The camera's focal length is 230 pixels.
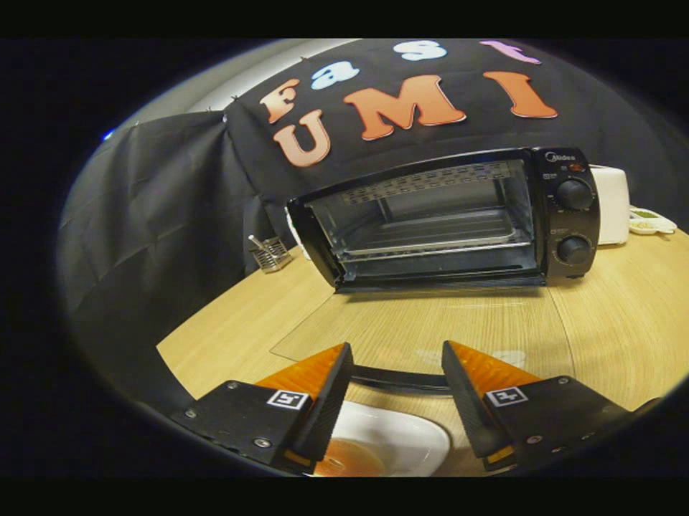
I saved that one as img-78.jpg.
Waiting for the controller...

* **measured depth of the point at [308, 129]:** 88 cm
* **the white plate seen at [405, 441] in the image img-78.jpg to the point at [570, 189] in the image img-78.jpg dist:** 29 cm
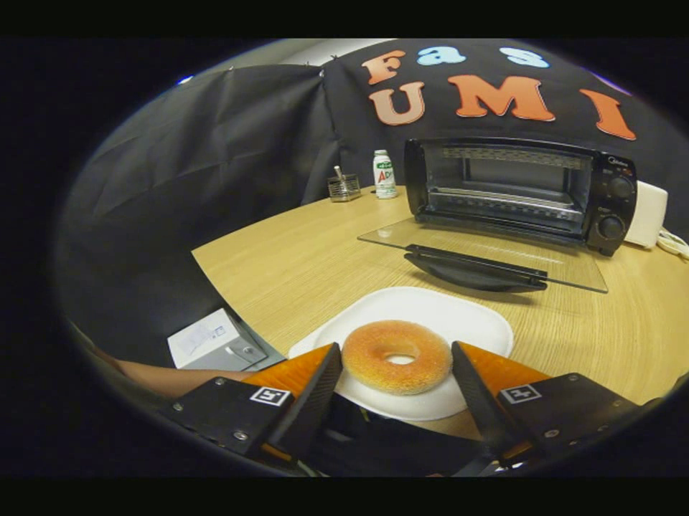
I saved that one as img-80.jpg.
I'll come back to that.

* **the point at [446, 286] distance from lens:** 24 cm
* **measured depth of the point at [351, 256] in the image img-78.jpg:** 36 cm
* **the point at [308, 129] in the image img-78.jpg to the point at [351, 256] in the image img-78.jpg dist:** 85 cm
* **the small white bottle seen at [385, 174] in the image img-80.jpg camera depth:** 71 cm
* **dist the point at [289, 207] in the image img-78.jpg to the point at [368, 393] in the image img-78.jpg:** 28 cm
